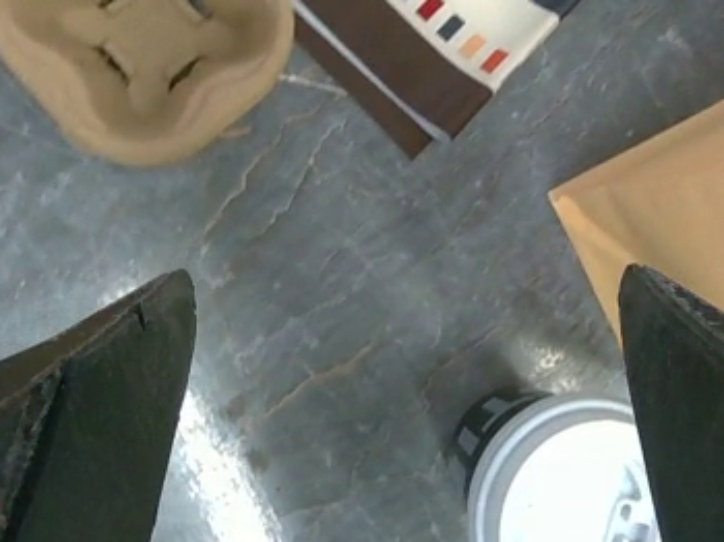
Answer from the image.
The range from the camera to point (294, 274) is 384 millimetres.
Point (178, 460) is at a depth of 382 millimetres.
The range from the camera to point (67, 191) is 366 millimetres.
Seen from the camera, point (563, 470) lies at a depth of 300 millimetres.
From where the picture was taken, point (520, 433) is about 305 millimetres away.
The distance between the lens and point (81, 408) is 102 millimetres.
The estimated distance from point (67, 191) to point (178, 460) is 131 millimetres.
